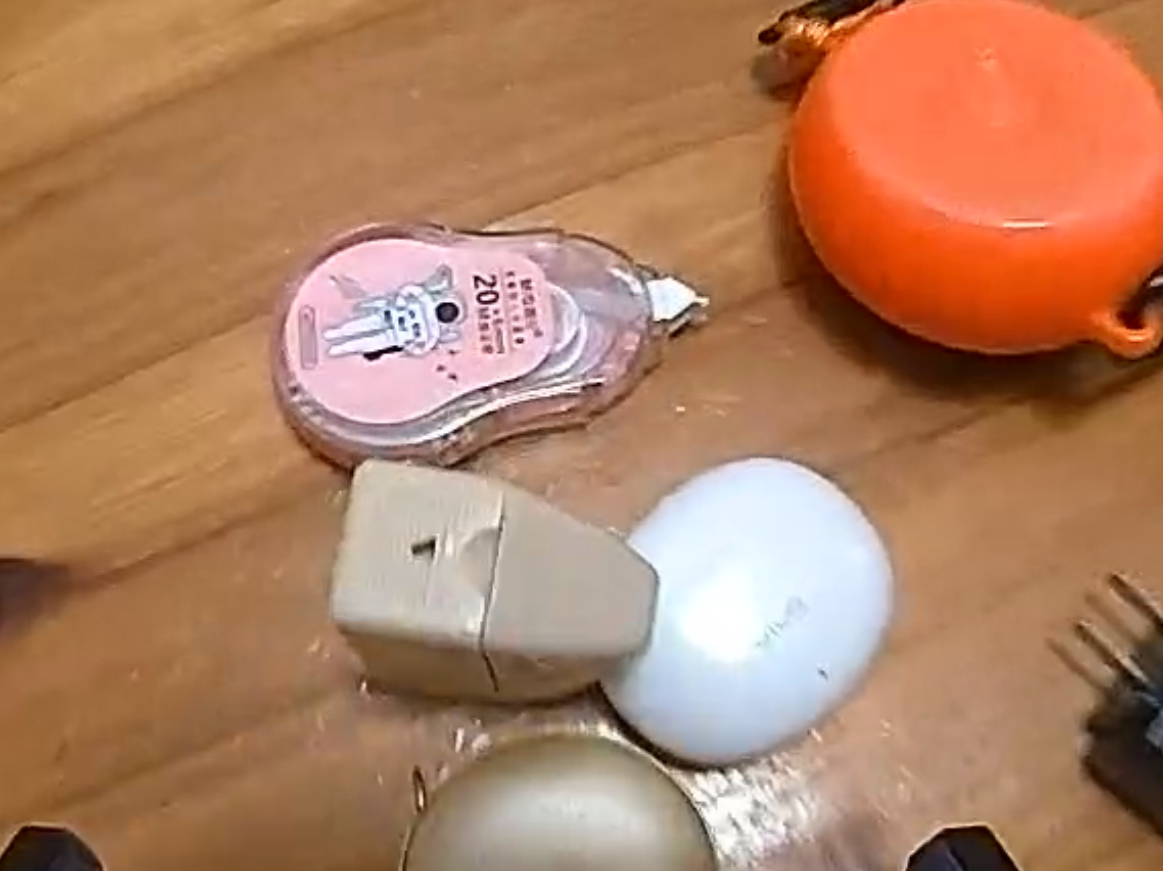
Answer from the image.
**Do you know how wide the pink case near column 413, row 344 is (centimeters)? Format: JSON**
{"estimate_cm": 3.9}

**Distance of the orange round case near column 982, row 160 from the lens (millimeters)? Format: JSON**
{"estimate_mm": 199}

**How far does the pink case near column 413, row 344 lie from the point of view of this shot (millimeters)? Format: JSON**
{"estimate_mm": 223}

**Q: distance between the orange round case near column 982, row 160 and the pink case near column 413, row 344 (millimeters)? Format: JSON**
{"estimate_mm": 106}

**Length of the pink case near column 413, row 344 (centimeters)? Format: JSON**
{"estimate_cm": 7.0}

